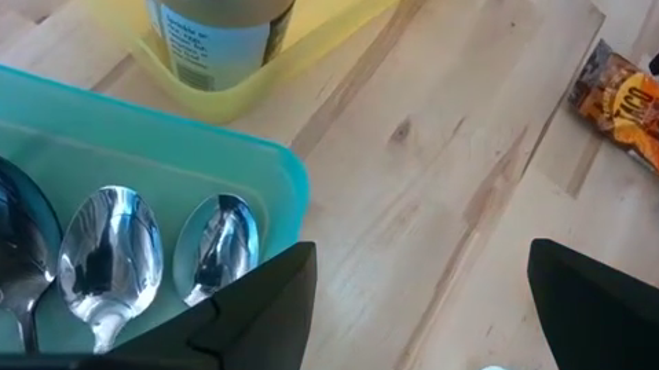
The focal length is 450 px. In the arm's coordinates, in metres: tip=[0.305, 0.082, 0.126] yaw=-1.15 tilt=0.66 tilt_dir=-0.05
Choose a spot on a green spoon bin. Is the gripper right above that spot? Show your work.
Green spoon bin: pixel (160, 156)
Going straight down, the gripper lands at: (315, 271)
Offset right in the picture ≈ -0.081 m
Offset up in the picture ≈ 0.055 m
Picture right, in the arm's axes = (cos(yaw), sin(yaw)) = (cos(-1.15), sin(-1.15)) = (0.408, -0.913)
Picture up, in the arm's axes = (-sin(yaw), cos(yaw)) = (0.913, 0.408)
Move = offset right × picture right + offset up × picture up = -0.081 × (0.408, -0.913) + 0.055 × (0.913, 0.408) = (0.017, 0.096) m
Goal = tip + move = (0.305, 0.082) + (0.017, 0.096) = (0.322, 0.178) m
Distance to move = √(0.017² + 0.096²) = 0.097 m
Lined up (within 0.02 m)? 0.097 ≥ 0.02, so no
